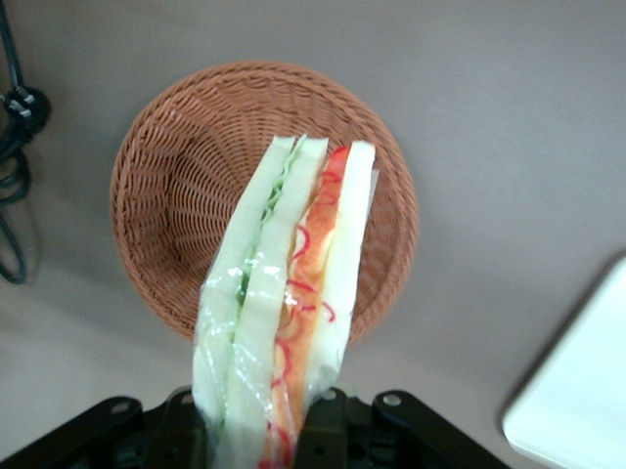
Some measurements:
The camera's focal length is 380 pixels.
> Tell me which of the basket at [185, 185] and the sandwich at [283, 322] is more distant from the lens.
the basket
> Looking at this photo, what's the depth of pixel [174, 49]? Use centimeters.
37.3 cm
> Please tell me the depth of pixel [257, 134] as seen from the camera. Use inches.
14.7 in
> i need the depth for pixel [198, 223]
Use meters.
0.405 m
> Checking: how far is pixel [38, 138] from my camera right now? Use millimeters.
411 mm
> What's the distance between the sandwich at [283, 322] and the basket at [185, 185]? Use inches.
12.6 in
